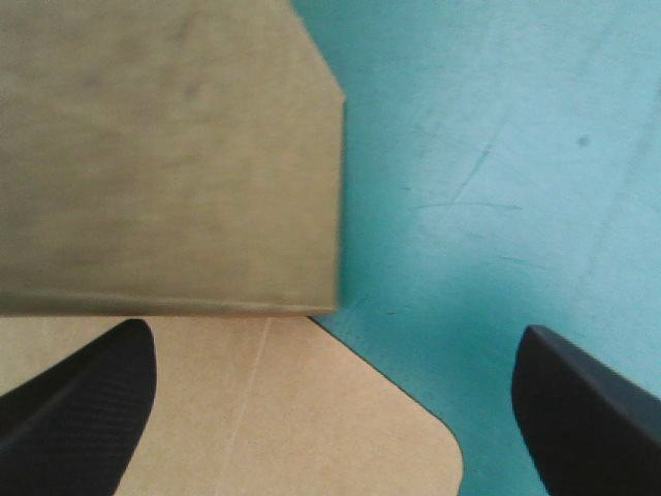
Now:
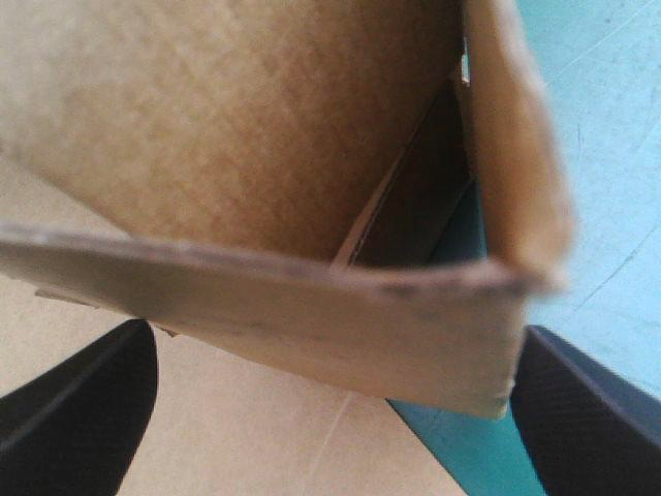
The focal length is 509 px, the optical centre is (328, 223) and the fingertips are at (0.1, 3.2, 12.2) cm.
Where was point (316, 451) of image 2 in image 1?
[252, 365]
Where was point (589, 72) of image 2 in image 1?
out of view
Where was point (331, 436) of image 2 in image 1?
[261, 353]
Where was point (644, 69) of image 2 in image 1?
out of view
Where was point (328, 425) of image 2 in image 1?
[258, 344]
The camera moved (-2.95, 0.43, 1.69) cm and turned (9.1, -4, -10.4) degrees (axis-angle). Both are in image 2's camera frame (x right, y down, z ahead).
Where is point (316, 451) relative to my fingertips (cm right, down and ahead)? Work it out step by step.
Match in image 1: (252, 365)
Lens distortion: small
With the camera's turn undone = (252, 365) rotated by (-9.1, 4, 10.4) degrees = (252, 441)
Parallax in x = 252 - 316 = -64 px
Pixels from centre = 252 - 328 = -76 px
Depth = (focal length × move right - pixels from centre × move ahead) / parallax = (509 × (-2.95) - (-76) × 1.69) / (-64) = (-1501.55 - (-128.44)) / (-64) = -1373.11 / (-64) = 21.5 cm
Right of the camera = (x - centre x) × depth / focal length = (316 - 328) × 21.5 / 509 = -0.5 cm
Down from the camera = (y - centre y) × depth / focal length = (451 - 223) × 21.5 / 509 = 9.6 cm
From the fingertips = (right, down, depth) - fingertips = (-0.5, 9.6, 21.5) - (0.1, 3.2, 12.2) = (-0.6, 6.4, 9.3) cm
Between the fingers? no
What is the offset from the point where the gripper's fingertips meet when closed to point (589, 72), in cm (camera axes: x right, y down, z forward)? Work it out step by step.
Match in image 1: out of view, so can't triangulate
Estimated depth ≈ 22.5 cm
Right of the camera ≈ 11.4 cm
Down from the camera ≈ -6.6 cm
From the fingertips = (right, down, depth) - fingertips = (11.4, -6.6, 22.5) - (0.1, 3.2, 12.2) = (11.3, -9.8, 10.3) cm
Between the fingers? no
